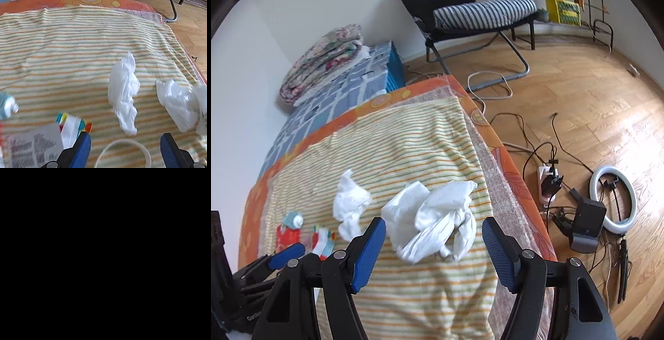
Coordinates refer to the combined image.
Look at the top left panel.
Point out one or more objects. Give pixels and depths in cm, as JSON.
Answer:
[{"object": "larger crumpled white plastic bag", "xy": [189, 108], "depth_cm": 18.1}, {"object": "striped cloth", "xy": [48, 57], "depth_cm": 22.8}, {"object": "grey label packet", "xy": [32, 148], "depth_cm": 14.4}, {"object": "white striped wrapper", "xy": [71, 128], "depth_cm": 15.9}, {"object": "crumpled white tissue", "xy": [124, 93], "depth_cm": 17.0}]

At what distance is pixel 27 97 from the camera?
18.6 cm

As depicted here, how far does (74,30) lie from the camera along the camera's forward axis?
274mm

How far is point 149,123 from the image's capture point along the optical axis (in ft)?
0.655

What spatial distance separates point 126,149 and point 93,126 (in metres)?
0.048

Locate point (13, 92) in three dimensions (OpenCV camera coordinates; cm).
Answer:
(-12.2, 0.9, 18.6)

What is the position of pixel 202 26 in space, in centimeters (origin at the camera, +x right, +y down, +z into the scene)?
(88.5, -55.9, 114.8)

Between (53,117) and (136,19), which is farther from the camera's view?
(136,19)

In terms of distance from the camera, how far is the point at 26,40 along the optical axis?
0.793 ft

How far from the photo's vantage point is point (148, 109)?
211mm

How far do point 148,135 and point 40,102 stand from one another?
0.479 ft

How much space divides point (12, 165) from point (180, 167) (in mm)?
168

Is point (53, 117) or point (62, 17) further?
point (62, 17)

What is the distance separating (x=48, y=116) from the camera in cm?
17.9

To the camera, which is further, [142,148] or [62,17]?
[62,17]

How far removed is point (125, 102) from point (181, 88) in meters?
0.109

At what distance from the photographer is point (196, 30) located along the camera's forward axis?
105.1 cm

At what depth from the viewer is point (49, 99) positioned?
191 millimetres
